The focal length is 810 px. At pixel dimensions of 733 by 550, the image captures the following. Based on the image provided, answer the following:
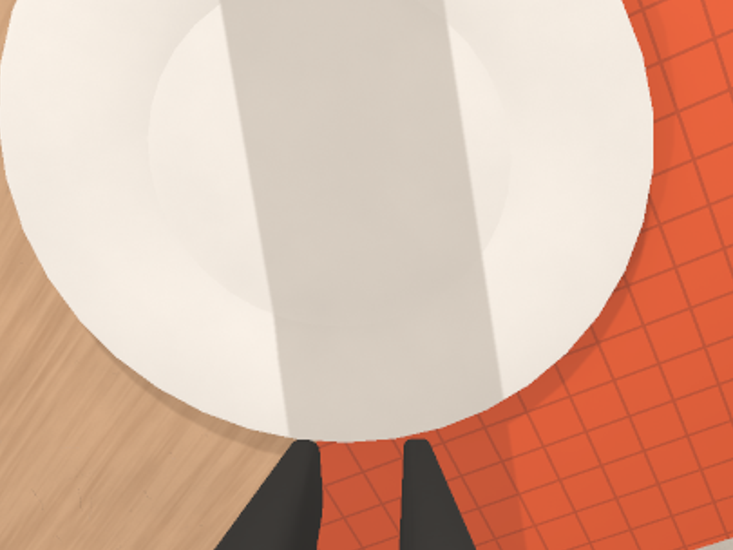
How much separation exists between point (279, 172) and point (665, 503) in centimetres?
23.9

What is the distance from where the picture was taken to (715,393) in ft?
1.15

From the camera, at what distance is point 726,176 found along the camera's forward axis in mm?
310

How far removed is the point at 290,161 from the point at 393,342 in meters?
0.09

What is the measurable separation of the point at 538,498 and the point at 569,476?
0.02m

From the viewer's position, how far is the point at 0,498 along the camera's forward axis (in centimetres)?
41.0

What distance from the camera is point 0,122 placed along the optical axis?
314 mm

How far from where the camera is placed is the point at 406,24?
0.965 ft

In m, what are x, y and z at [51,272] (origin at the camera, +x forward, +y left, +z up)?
(0.339, 0.128, 0.001)

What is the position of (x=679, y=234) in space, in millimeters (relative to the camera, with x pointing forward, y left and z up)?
(322, -129, 17)

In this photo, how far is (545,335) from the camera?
13.06 inches

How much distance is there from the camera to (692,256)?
32.6 cm

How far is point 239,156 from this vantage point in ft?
1.05

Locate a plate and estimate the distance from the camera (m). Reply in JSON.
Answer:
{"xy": [326, 125], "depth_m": 0.313}
